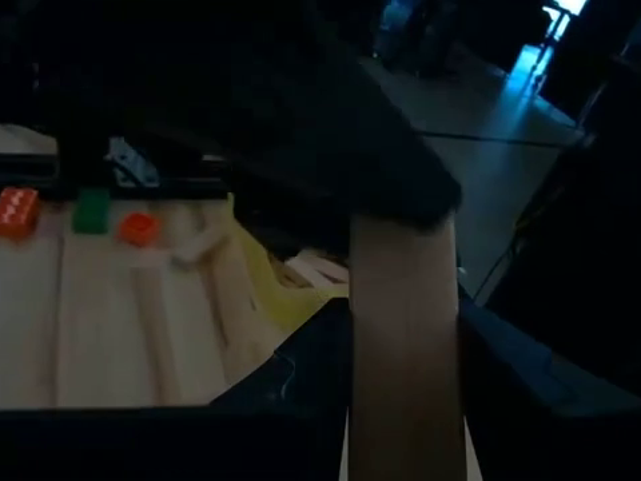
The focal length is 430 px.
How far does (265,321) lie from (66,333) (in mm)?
187

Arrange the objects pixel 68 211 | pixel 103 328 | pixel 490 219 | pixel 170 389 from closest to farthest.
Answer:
1. pixel 170 389
2. pixel 103 328
3. pixel 68 211
4. pixel 490 219

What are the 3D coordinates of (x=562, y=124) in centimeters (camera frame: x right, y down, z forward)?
(254.8, -121.6, 431.7)

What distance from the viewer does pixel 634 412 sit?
4.1 cm

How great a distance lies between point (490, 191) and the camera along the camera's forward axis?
2.795 m

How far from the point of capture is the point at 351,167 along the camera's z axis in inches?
3.41

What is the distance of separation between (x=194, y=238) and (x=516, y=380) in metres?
0.518

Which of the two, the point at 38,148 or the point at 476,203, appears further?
the point at 476,203

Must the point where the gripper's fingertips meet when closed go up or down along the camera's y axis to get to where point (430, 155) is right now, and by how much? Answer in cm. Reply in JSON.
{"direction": "up", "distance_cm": 3.6}

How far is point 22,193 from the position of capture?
1.729ft

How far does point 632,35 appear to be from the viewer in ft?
12.034

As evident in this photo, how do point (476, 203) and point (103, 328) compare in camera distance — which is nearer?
point (103, 328)

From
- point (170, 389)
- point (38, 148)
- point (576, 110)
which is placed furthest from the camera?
point (576, 110)

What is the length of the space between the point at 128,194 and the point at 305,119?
560 millimetres

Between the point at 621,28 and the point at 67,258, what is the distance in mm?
4901

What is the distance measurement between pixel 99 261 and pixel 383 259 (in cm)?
48.1

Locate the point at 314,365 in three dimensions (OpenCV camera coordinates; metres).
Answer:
(-0.001, 0.020, 0.071)

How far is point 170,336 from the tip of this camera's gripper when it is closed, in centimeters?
38.8

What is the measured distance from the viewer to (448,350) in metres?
0.092

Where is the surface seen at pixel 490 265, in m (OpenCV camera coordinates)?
(0.861, 0.125, 2.117)

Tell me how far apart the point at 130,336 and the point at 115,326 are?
0.72 inches

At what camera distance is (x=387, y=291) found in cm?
9.6

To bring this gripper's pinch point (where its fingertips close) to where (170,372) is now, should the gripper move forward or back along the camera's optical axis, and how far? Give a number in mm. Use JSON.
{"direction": "forward", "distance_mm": 311}

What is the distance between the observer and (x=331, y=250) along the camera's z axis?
5.39 inches

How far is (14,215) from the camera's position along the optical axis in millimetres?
501

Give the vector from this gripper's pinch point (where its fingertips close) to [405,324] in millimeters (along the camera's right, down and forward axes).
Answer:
(-3, -1, -13)

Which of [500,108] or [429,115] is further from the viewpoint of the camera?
[500,108]
